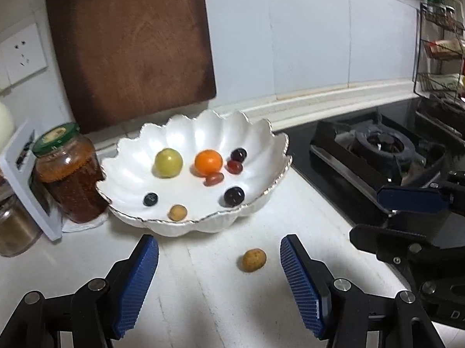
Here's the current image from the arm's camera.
A list sorted from nearest to farthest from the camera puts the small tan round fruit at pixel (255, 259) before the green fruit at pixel (168, 161). Is that order wrong or correct? Format: JSON
Answer:
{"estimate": "correct"}
Suppose the small tan round fruit at pixel (255, 259) and the green fruit at pixel (168, 161) swapped spots. In the image, which side of the small tan round fruit at pixel (255, 259) would the green fruit at pixel (168, 161) then be on: right or left? Format: JSON
Answer:
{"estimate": "right"}
If a robot misplaced the sauce jar onto the small tan round fruit at pixel (255, 259)'s location, which direction in the image fixes it, left or right? Format: JSON
Answer:
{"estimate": "left"}
If a vertical crop line were drawn between the sauce jar and the green fruit at pixel (168, 161), which side, left or right, should you keep to retain the sauce jar? Format: JSON
Answer:
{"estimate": "left"}
